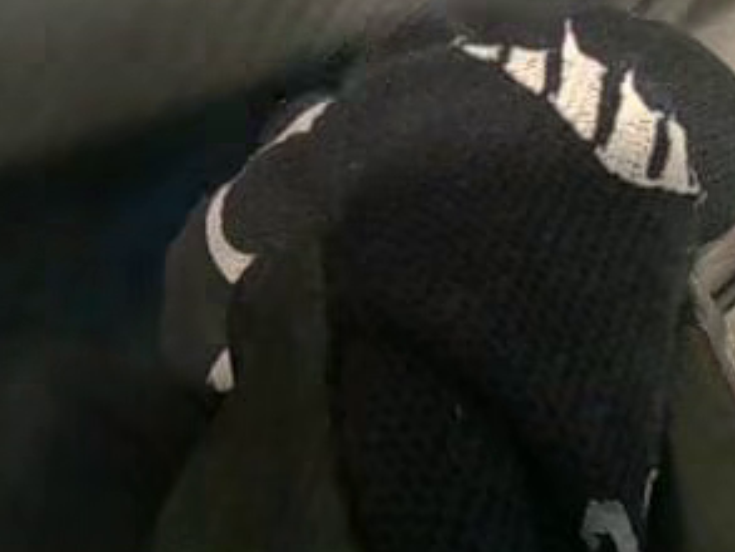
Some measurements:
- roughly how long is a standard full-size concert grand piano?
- about 2.7 m (9 ft)
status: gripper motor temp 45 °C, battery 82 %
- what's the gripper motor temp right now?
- The gripper motor is at 45 °C.
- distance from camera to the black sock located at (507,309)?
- ~2.6 inches
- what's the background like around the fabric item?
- It's a dim, plain greyish-olive surface, with the left side mostly in shadow.
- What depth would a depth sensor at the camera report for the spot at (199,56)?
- ~8.1 inches
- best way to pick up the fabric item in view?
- pinch a fold and lift gently
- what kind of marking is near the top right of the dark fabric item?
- jagged white shapes split by dark stripes
